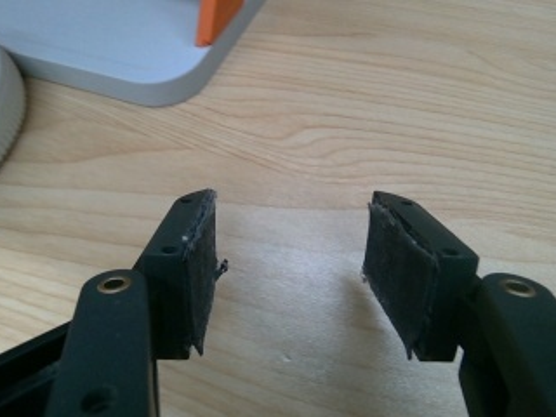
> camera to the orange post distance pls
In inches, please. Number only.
6.3
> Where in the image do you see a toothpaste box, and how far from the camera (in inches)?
Not visible
